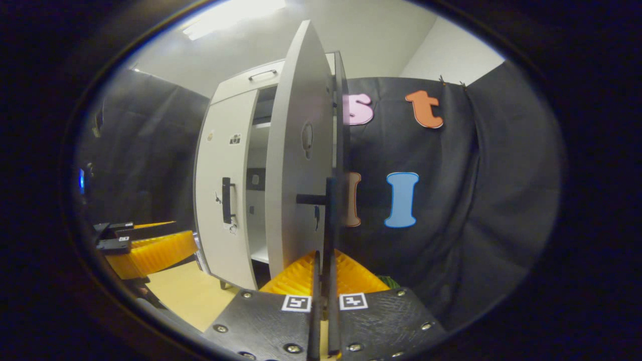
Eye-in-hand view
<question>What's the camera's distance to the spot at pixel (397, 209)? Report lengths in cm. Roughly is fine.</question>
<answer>69 centimeters</answer>
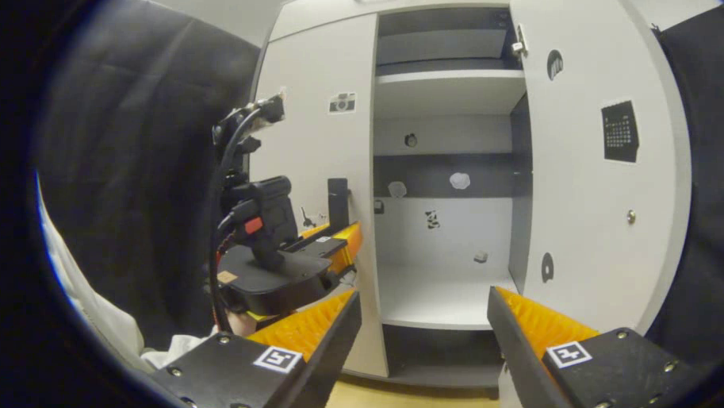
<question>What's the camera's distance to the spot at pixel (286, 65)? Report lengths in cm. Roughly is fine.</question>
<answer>37 centimeters</answer>
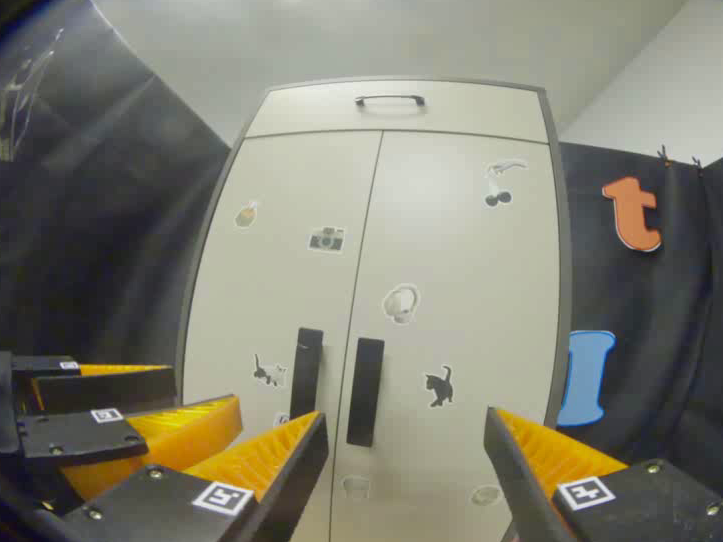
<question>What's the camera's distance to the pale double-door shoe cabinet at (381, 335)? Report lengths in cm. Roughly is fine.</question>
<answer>37 centimeters</answer>
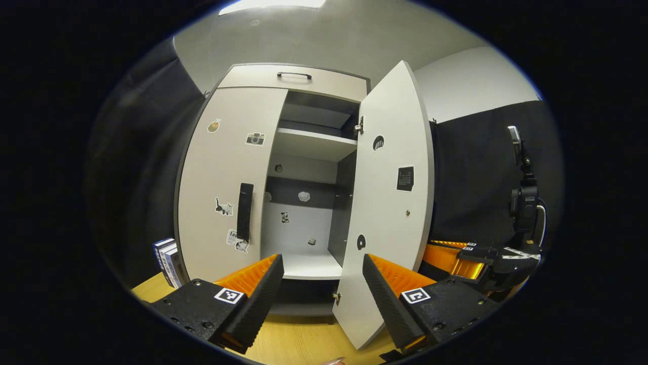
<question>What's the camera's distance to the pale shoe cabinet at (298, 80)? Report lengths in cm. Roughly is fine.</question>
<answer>42 centimeters</answer>
